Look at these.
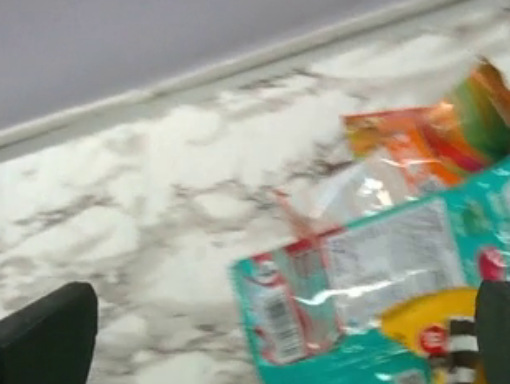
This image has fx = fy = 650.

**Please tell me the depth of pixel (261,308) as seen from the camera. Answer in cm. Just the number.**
32.0

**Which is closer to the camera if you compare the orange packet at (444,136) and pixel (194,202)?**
orange packet at (444,136)

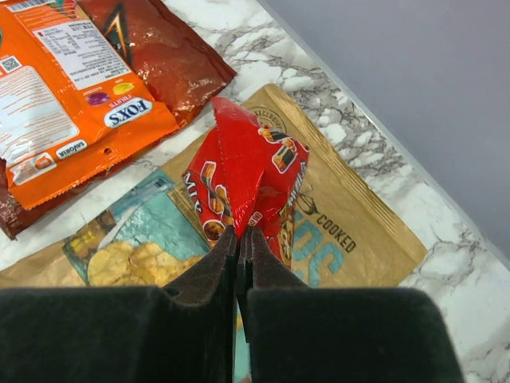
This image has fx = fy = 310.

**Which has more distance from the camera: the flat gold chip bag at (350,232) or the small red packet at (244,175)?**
flat gold chip bag

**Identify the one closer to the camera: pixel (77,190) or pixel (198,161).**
pixel (198,161)

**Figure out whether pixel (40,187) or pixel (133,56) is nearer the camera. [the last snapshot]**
pixel (40,187)

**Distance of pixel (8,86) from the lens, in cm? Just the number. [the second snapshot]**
22.9

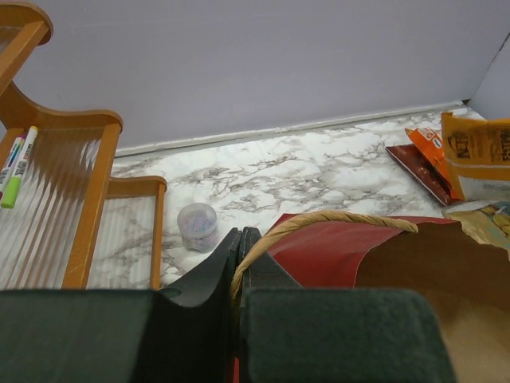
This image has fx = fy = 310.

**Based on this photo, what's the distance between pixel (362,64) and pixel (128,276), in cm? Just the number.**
61.3

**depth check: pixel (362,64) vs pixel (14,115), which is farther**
pixel (362,64)

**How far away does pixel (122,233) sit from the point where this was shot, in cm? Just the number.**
50.2

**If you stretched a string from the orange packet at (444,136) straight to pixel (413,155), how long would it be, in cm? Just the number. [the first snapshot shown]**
1.8

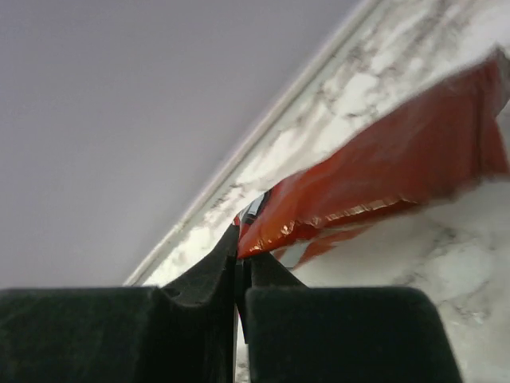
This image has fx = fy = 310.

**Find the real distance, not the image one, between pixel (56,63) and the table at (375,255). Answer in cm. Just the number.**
30.8

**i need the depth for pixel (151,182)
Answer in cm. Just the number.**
42.2

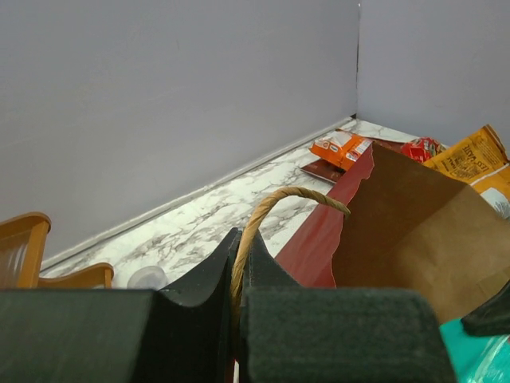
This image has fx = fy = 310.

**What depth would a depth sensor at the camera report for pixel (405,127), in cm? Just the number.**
89.2

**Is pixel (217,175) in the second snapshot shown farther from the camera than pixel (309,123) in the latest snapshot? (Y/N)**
N

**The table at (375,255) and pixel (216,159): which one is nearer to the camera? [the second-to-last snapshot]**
table at (375,255)

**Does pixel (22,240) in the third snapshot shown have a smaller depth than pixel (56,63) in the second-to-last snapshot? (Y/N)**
N

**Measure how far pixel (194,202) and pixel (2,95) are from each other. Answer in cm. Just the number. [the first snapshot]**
23.7

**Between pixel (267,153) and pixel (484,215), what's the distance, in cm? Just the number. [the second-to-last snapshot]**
21.9

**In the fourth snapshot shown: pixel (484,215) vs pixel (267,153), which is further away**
pixel (267,153)

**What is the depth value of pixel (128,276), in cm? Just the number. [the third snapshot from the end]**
45.4

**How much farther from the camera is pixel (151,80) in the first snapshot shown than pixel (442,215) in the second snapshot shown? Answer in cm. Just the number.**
26.7

